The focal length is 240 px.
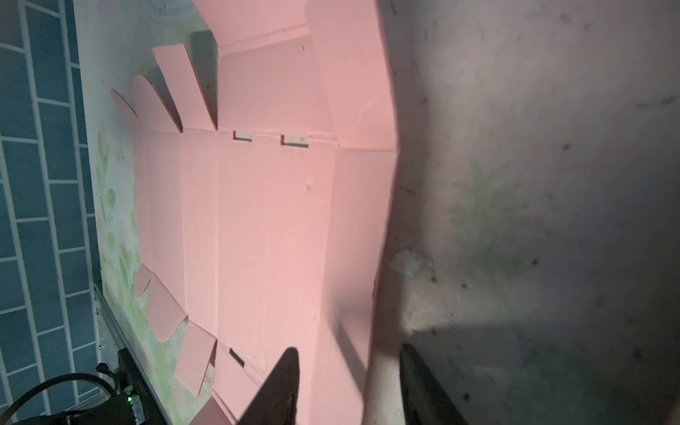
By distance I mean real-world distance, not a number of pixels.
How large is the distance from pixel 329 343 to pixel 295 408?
0.032m

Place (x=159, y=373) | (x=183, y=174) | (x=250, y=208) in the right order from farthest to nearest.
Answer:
(x=159, y=373) → (x=183, y=174) → (x=250, y=208)

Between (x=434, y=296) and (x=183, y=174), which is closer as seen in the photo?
(x=434, y=296)

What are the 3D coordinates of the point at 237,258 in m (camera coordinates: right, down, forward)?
(-0.072, 0.022, 0.160)

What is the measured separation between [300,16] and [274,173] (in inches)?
2.66

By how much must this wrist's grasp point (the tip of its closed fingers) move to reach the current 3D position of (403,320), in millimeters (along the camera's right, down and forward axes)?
(24, -14, 2)

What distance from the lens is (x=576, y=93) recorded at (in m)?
0.061

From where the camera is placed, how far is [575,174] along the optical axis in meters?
0.063

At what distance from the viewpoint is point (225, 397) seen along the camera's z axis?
0.191 m

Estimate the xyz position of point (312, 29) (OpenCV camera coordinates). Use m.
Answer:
(-0.013, -0.071, 0.094)

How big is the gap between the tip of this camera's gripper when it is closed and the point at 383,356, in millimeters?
20

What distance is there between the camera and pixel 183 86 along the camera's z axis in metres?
0.162

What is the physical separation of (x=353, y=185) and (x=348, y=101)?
30mm

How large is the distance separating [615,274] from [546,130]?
0.126ft

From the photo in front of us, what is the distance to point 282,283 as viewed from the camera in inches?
5.29

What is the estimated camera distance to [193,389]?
0.228 m

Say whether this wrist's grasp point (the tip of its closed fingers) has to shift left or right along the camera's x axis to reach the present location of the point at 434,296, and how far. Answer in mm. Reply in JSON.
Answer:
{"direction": "right", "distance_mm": 33}

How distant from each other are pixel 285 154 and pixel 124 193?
0.315 meters

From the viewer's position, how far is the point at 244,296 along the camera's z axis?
0.524 feet

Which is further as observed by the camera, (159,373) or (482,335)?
(159,373)

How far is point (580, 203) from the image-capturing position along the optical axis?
0.063 meters

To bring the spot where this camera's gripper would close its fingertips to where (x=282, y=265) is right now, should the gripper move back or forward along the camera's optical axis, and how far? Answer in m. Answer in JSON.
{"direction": "forward", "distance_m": 0.038}

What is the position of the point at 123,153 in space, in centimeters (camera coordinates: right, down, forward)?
(-26.8, -7.8, 28.9)

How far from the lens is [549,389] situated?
0.071 metres

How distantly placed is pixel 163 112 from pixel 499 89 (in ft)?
0.771

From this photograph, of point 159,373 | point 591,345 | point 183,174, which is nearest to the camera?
point 591,345

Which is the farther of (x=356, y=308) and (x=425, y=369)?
(x=356, y=308)
